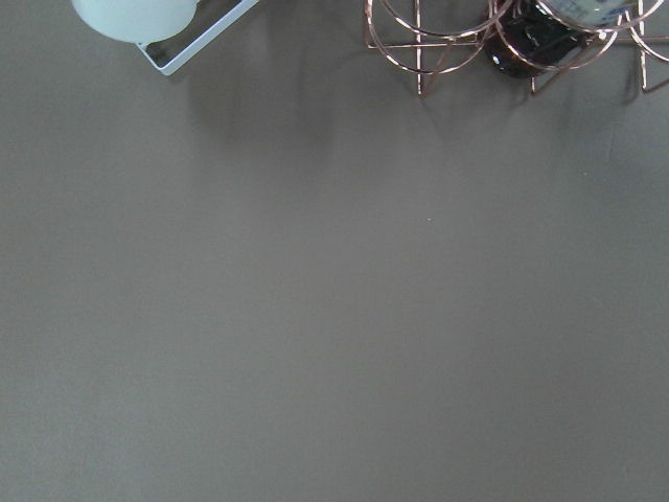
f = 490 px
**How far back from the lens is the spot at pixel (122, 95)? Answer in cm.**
40.3 cm.

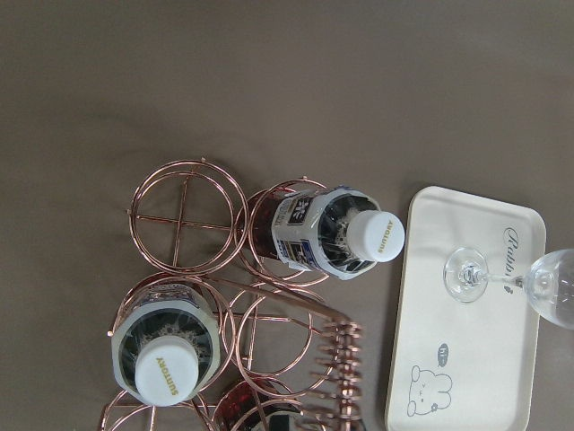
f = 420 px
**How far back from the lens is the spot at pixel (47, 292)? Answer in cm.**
37.6 cm.

